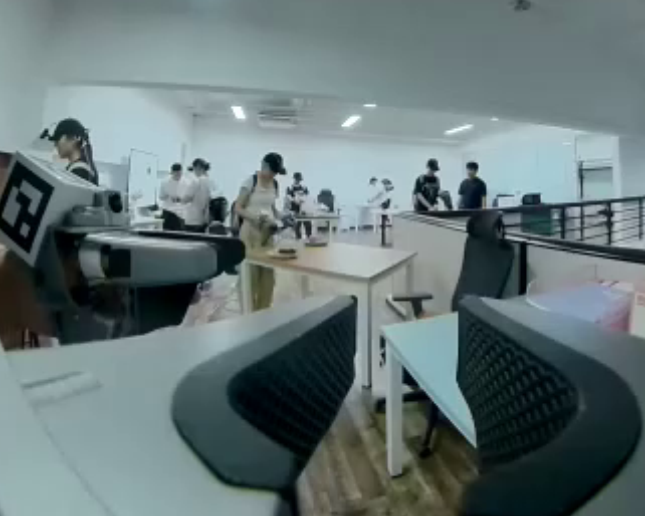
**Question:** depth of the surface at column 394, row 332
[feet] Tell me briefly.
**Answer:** Close to 3.7 ft.

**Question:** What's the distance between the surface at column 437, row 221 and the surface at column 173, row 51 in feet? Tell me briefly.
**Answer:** About 9.0 ft.

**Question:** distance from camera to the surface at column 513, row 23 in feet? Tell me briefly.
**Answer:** Somewhere near 7.6 ft.

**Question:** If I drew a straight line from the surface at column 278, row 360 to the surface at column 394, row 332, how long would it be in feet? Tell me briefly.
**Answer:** Somewhere around 3.7 ft.

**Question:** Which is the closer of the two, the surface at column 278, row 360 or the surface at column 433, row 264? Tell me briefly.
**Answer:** Looks like the surface at column 278, row 360.

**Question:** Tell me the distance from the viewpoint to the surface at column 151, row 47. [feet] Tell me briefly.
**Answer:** About 7.4 ft from the camera.

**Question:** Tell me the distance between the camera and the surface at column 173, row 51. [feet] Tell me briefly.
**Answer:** Looks like 7.5 ft.

